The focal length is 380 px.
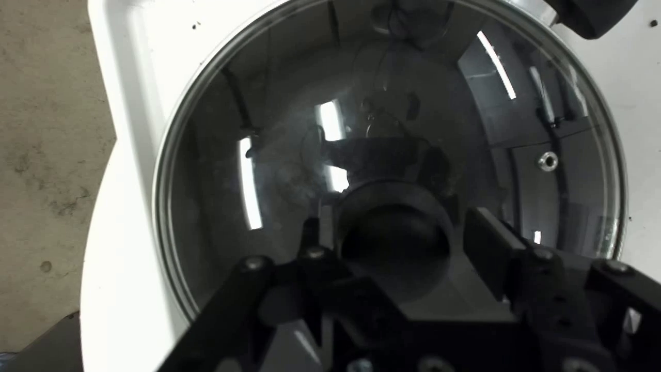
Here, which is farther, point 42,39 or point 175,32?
point 42,39

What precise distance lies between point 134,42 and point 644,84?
41.4 cm

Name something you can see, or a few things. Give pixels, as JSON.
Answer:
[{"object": "dark knob", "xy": [395, 248]}]

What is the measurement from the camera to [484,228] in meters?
0.151

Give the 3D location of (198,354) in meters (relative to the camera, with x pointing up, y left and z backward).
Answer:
(-0.036, 0.029, -0.082)

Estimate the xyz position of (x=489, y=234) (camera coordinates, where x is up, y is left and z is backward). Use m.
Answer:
(-0.018, -0.061, -0.146)

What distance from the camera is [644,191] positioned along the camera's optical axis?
31.4 cm

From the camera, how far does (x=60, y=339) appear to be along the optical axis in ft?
3.352

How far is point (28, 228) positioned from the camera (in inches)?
48.80

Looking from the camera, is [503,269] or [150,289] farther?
[150,289]

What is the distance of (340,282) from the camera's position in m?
0.101

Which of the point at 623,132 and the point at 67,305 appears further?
the point at 67,305

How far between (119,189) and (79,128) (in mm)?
1004

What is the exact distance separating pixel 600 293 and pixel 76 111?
135.6 cm

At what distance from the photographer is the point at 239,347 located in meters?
0.085

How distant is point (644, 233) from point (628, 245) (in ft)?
0.051

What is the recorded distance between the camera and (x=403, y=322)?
0.087 metres

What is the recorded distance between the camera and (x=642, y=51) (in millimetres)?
293
